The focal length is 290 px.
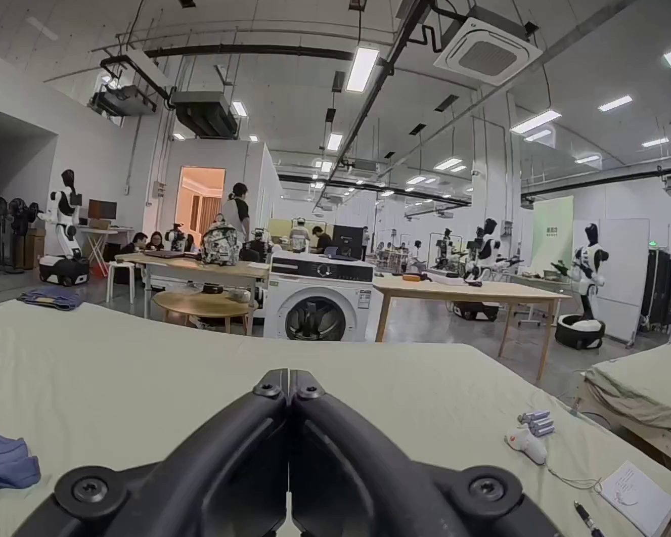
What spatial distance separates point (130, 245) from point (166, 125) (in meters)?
3.728

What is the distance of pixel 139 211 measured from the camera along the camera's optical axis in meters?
5.077

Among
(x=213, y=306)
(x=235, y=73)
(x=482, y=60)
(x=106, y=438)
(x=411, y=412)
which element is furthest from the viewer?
(x=235, y=73)

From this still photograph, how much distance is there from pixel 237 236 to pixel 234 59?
6.392 m

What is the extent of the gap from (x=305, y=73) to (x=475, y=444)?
25.702 ft

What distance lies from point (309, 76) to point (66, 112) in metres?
5.763

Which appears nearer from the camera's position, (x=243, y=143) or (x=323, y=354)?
(x=323, y=354)

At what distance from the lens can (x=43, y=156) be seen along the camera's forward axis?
9.321 feet

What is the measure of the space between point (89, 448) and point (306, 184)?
28.432 feet

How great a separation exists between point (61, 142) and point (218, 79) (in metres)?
4.730

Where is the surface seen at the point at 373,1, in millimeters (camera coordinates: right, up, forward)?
(904, 4581, 3546)

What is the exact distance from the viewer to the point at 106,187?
4.442 meters

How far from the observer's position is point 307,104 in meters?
7.813

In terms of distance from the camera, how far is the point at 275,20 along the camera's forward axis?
3883 millimetres

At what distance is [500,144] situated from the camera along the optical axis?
5.969m

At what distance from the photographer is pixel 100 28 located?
316.6 cm

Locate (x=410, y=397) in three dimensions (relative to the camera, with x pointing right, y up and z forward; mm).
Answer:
(220, -361, 750)

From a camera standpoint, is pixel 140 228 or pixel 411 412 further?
pixel 140 228

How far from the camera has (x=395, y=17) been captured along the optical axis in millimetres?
3851

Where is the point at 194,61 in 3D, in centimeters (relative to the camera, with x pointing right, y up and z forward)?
(-314.7, 488.9, 500.7)

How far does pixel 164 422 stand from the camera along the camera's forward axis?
1.527 ft

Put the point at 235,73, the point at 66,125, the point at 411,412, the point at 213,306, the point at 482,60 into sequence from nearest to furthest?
the point at 411,412, the point at 213,306, the point at 482,60, the point at 66,125, the point at 235,73

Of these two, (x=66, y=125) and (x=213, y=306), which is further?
(x=66, y=125)
